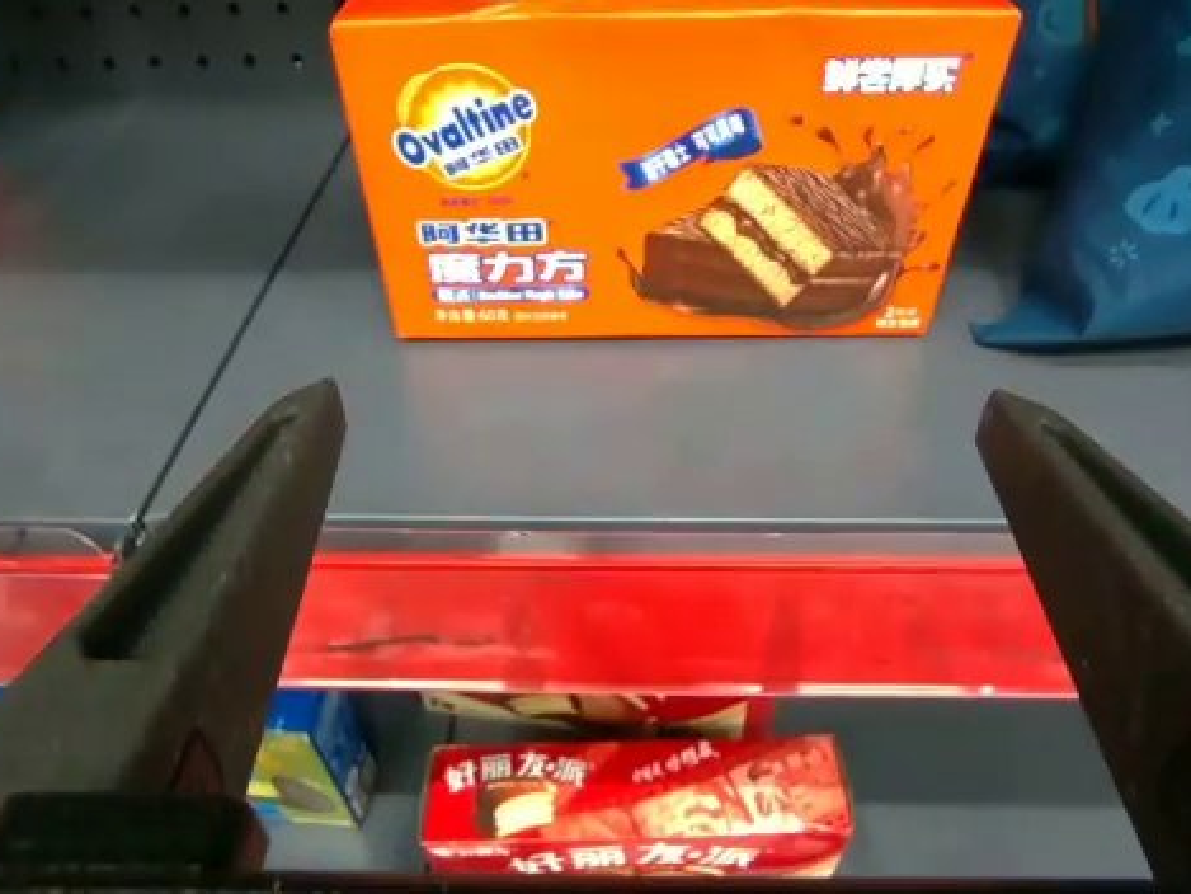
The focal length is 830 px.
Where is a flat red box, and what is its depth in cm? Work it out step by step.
Pixel: (641, 806)
Opposite edges: (422, 805), (851, 805)
Size in pixels = 851 - 422 = 429 px
True size ≈ 24.7 cm
Distance from the camera = focal length * true size / size in pixels = 830 * 24.7 / 429 = 47.8 cm
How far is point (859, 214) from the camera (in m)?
0.25
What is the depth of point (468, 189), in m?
0.24
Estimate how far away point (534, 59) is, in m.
0.22
